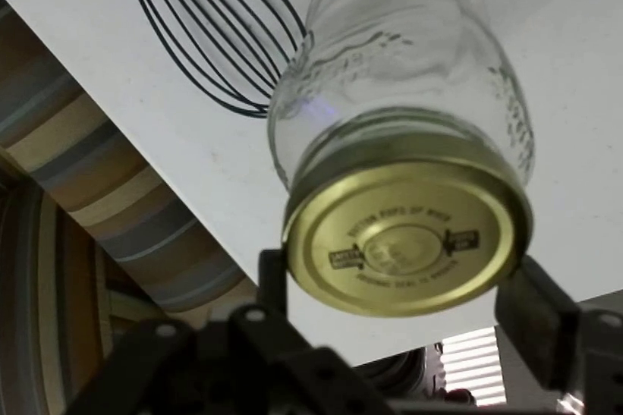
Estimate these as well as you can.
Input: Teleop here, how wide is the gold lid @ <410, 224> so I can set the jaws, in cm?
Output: I'd estimate 6.5 cm.
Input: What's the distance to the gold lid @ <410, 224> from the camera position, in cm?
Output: Approximately 14.9 cm.
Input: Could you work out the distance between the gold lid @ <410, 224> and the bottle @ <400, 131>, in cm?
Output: Estimated: 2.5 cm.
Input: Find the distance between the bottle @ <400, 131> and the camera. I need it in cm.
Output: It's about 14.8 cm away.
